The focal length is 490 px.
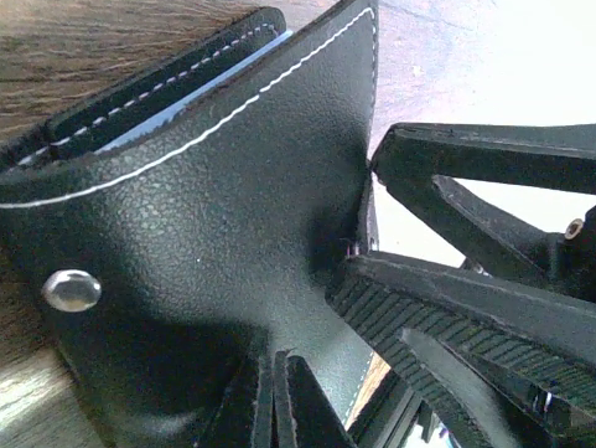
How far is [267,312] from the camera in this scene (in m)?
0.094

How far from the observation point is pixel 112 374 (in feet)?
0.223

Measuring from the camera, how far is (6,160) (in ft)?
0.184

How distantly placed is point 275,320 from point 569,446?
6.6cm

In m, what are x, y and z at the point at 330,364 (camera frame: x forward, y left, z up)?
(0.128, -0.008, -0.036)

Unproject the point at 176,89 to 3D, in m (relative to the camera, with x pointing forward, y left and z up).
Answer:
(0.076, 0.019, 0.021)

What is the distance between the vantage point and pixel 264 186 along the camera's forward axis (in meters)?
0.081

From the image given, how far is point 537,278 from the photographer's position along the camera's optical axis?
13.1cm

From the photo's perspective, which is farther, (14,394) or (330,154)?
(330,154)

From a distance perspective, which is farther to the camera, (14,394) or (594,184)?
(594,184)

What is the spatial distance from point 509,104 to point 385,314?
42.4 cm

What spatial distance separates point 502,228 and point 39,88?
11.1cm

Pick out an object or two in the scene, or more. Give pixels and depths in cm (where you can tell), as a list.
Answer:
- stud [71, 289]: 5.7 cm
- credit cards [193, 93]

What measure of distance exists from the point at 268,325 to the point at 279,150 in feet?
0.116

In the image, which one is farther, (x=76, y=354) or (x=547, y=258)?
(x=547, y=258)

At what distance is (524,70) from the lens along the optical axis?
0.498 metres

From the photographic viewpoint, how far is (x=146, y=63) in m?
0.074

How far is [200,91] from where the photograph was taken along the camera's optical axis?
7.9 centimetres
